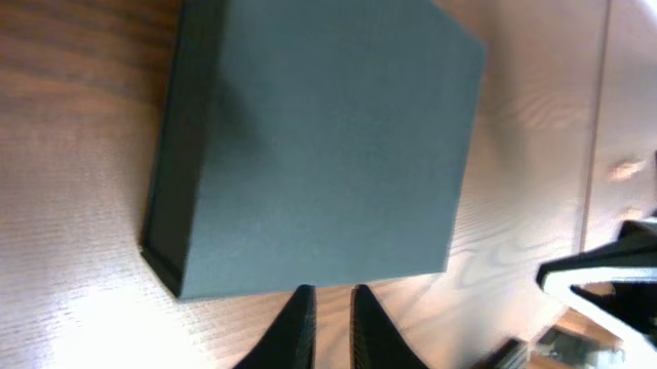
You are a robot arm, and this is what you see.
How far back from the lens is the point at [290, 236]?
[a] 9.7 centimetres [b] 5.8 centimetres [c] 16.1 centimetres
c
How much extra distance from the camera does the point at [377, 128] have compared with the point at [202, 200]?
[a] 2.5 centimetres [b] 11.6 centimetres [c] 24.9 centimetres [d] 5.4 centimetres
d
Seen from the camera, which is farther off, the point at [8, 315] or the point at [240, 324]?
[a] the point at [8, 315] [b] the point at [240, 324]
b
In three-dimensional space, how far apart are the point at [202, 200] and the point at [377, 128]?
[a] 10.0 centimetres [b] 5.1 centimetres
a
